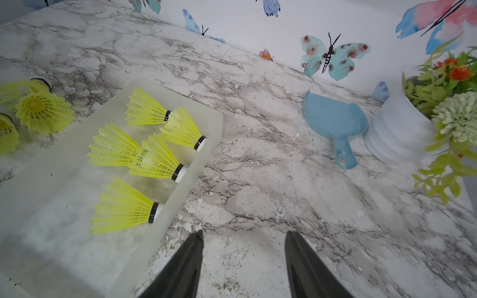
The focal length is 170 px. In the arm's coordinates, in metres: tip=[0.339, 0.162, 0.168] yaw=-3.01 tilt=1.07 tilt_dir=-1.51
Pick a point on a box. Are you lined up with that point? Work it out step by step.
Box: pixel (52, 219)
Spot straight below the gripper: (225, 258)
Gap right in the picture ~ -0.231 m
Gap up in the picture ~ 0.038 m
Picture right, in the arm's axes = (cos(yaw), sin(yaw)) = (cos(-3.01), sin(-3.01)) = (-0.991, -0.131)
Picture up, in the arm's axes = (-sin(yaw), cos(yaw)) = (0.131, -0.991)
Move = gap right * picture right + gap up * picture up = -0.231 * (-0.991, -0.131) + 0.038 * (0.131, -0.991) = (0.234, -0.007) m
Target = tip + move = (0.339, 0.162) + (0.234, -0.007) = (0.573, 0.155) m
Distance to move = sqrt(0.234**2 + (-0.007)**2) = 0.234 m
Lined up (within 0.02 m)? 0.234 >= 0.02, so no
